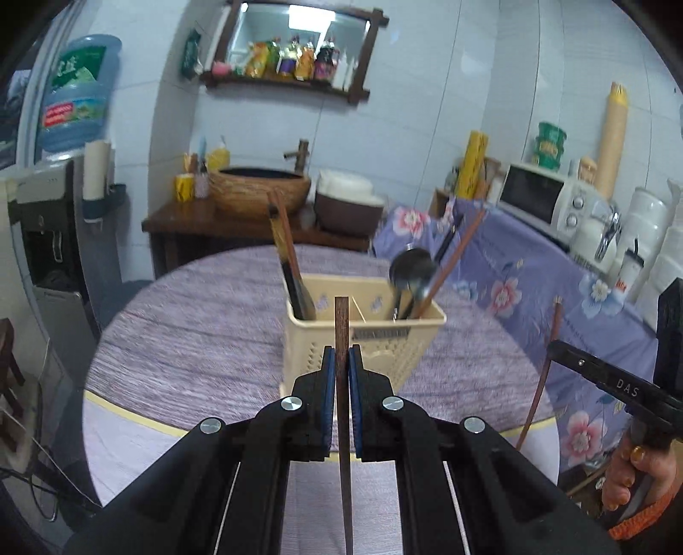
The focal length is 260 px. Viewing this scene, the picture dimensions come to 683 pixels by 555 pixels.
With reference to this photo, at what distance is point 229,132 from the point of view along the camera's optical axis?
95.5cm

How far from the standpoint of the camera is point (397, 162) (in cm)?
120.0

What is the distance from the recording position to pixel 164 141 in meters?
0.685

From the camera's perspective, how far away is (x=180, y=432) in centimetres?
20.9

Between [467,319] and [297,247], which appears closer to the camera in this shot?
[467,319]

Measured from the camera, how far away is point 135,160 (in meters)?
0.594

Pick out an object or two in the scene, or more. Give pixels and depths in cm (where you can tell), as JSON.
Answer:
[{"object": "wooden sideboard", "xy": [256, 222], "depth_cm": 79.6}, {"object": "microwave", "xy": [542, 201], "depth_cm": 75.0}, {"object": "metal spoon", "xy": [410, 269], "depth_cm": 24.9}, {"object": "water dispenser", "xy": [64, 150]}, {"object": "cream perforated utensil holder", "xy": [363, 337], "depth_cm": 20.7}, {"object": "round purple table", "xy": [192, 325], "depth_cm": 35.2}]

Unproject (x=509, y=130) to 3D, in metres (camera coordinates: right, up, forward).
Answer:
(0.846, 0.786, 0.946)

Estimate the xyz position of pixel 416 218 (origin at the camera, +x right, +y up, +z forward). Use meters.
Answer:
(0.264, 0.241, 0.881)

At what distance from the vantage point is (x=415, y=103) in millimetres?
1043

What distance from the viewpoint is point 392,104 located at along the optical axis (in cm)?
103.3

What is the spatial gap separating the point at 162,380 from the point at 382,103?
1.325 m

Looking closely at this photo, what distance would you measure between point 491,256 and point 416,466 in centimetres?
103.2

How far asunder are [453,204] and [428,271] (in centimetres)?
106.5

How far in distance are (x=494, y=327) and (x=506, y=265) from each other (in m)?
0.427

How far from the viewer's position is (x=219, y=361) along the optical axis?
31.0cm

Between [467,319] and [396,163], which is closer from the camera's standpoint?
[467,319]
